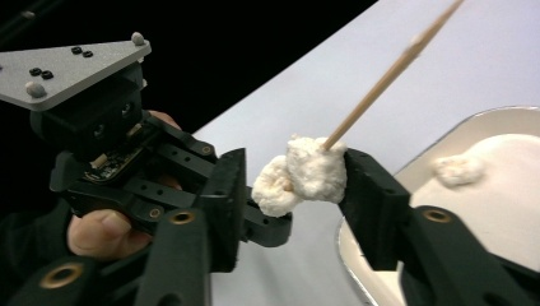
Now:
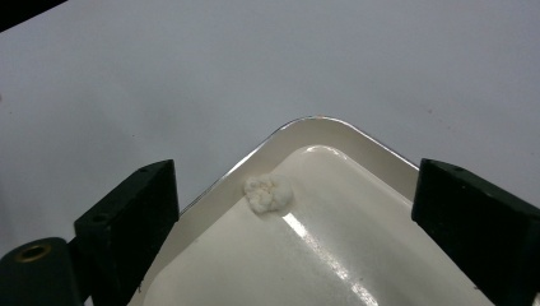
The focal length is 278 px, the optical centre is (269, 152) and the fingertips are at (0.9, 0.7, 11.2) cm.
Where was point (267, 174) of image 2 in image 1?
[457, 155]
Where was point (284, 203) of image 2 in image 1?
[478, 175]
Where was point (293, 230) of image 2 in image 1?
[491, 196]
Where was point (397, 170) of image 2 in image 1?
out of view
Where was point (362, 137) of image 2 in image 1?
out of view
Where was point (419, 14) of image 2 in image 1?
out of view
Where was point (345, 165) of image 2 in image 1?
[539, 146]
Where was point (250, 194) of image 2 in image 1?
[441, 170]
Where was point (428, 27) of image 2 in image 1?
out of view
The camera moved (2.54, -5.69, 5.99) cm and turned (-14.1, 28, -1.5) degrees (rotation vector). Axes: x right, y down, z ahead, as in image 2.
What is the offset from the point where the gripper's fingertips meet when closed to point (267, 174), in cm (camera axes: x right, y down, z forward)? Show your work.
Same point in image 1: (457, 155)
Lens distortion: small
Corrected for the turn = (457, 155) rotated by (14.1, -28, 1.5) degrees = (301, 92)
Shift in y = 92 − 174 = -82 px
Pixels from centre = 92 − 152 = -60 px
Depth = (focal length × move down − pixels from centre × move ahead) / shift = (278 × (-5.69) − (-60) × 5.99) / (-82) = (-1581.82 − (-359.4)) / (-82) = -1222.42 / (-82) = 14.9 cm
Right of the camera = (x − centre x) × depth / focal length = (267 − 269) × 14.9 / 278 = -0.1 cm
Down from the camera = (y − centre y) × depth / focal length = (174 − 152) × 14.9 / 278 = 1.2 cm
Offset = (right, down, depth) − fingertips = (-0.1, 1.2, 14.9) − (0.9, 0.7, 11.2) = (-1.0, 0.5, 3.7) cm
Between the fingers? no
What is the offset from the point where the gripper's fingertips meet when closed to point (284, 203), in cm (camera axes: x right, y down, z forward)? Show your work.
Same point in image 1: (478, 175)
Lens distortion: small
Corrected for the turn = (478, 175) rotated by (14.1, -28, 1.5) degrees = (313, 110)
Shift in y = 110 − 203 = -93 px
Pixels from centre = 110 − 152 = -42 px
Depth = (focal length × move down − pixels from centre × move ahead) / shift = (278 × (-5.69) − (-42) × 5.99) / (-93) = (-1581.82 − (-251.58)) / (-93) = -1330.24 / (-93) = 14.3 cm
Right of the camera = (x − centre x) × depth / focal length = (284 − 269) × 14.3 / 278 = 0.8 cm
Down from the camera = (y − centre y) × depth / focal length = (203 − 152) × 14.3 / 278 = 2.6 cm
Offset = (right, down, depth) − fingertips = (0.8, 2.6, 14.3) − (0.9, 0.7, 11.2) = (-0.1, 1.9, 3.1) cm
Between the fingers? no
